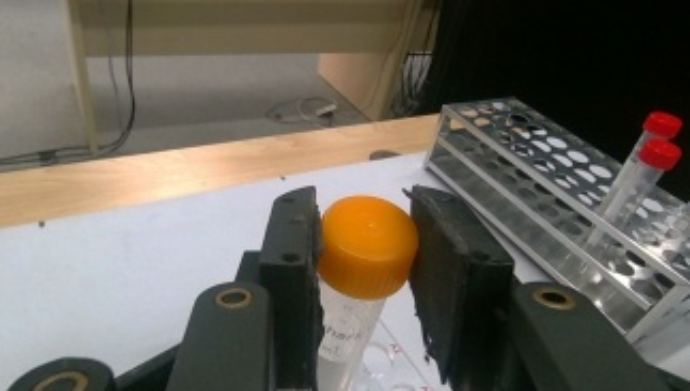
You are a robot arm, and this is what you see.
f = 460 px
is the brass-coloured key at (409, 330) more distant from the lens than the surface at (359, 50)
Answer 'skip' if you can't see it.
skip

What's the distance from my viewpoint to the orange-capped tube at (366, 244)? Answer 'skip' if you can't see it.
Approx. 9.8 cm

